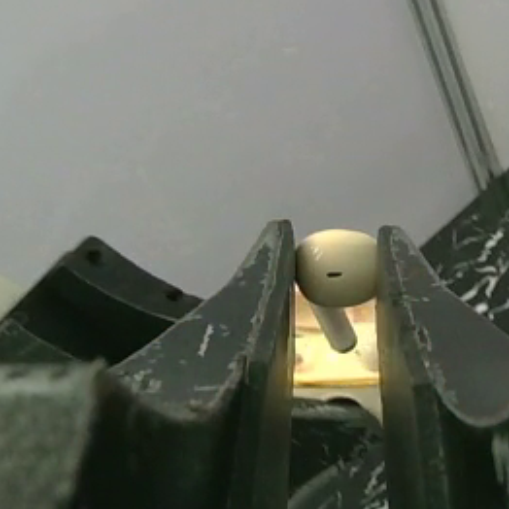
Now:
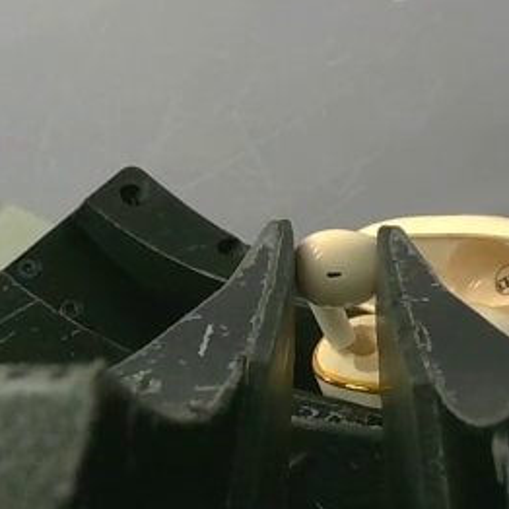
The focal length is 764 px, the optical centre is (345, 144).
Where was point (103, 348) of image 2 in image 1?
moved
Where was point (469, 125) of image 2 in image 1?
[365, 162]
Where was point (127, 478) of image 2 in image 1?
on the gripper
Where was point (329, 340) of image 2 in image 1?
hidden
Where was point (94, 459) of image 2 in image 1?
on the gripper
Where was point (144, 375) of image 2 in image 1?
on the gripper
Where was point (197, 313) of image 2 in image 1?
on the gripper
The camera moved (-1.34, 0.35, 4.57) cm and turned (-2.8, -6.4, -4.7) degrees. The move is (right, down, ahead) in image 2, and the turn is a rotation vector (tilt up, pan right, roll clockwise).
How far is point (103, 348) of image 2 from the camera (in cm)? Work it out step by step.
Match in image 1: it moved, so can't triangulate
Depth by eye ~ 17.7 cm
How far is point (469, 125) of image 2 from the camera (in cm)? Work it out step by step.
Match in image 1: (365, 162)
Lens distortion: small
Without the rotation = (365, 162) rotated by (2.8, 6.4, 4.7) degrees = (451, 130)
Disparity in x = 451 - 469 = -18 px
Pixels from centre = 451 - 345 = 106 px
Depth = (focal length * move right - pixels from centre * move ahead) / disparity = (764 * (-1.34) - 106 * 4.57) / (-18) = (-1023.76 - 484.42) / (-18) = -1508.18 / (-18) = 83.8 cm
